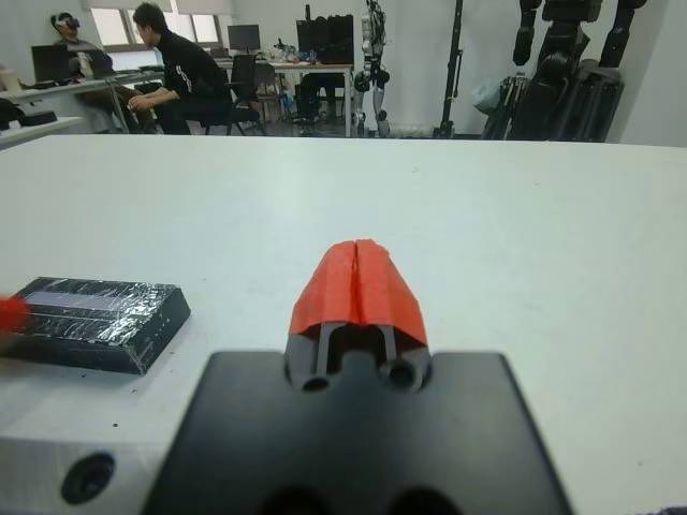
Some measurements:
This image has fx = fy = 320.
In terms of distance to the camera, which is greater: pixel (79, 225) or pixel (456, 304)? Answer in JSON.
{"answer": "pixel (79, 225)"}
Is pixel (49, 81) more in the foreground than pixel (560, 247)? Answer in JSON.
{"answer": false}
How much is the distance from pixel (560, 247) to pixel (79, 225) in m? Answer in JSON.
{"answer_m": 0.498}
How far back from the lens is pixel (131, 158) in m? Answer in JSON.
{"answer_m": 0.594}
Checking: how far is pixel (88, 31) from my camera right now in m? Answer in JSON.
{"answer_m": 3.150}
